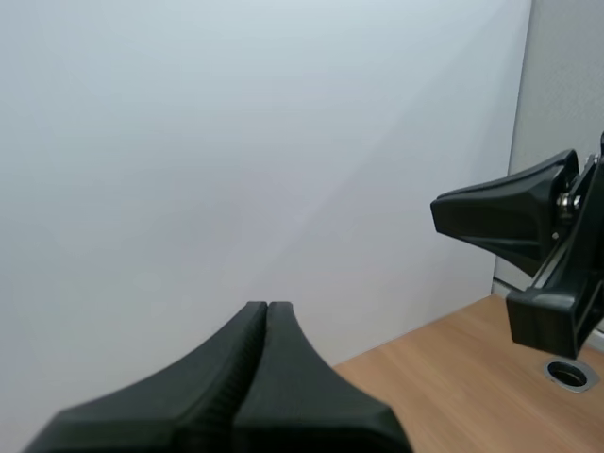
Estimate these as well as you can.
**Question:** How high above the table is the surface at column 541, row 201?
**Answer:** 44.3 cm

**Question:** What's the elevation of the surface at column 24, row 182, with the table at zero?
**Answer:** 42.6 cm

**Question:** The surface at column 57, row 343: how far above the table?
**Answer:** 22.8 cm

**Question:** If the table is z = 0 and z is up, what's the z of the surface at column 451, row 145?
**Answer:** 37.1 cm

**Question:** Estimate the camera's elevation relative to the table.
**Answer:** 51.3 cm

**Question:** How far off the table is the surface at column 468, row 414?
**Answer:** 0.0 cm

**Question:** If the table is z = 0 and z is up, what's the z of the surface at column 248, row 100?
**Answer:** 47.8 cm

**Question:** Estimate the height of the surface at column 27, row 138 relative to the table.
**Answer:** 46.8 cm

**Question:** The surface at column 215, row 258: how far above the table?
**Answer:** 28.2 cm

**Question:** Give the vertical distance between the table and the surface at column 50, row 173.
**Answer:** 43.1 cm

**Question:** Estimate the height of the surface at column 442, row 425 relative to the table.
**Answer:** 0.0 cm

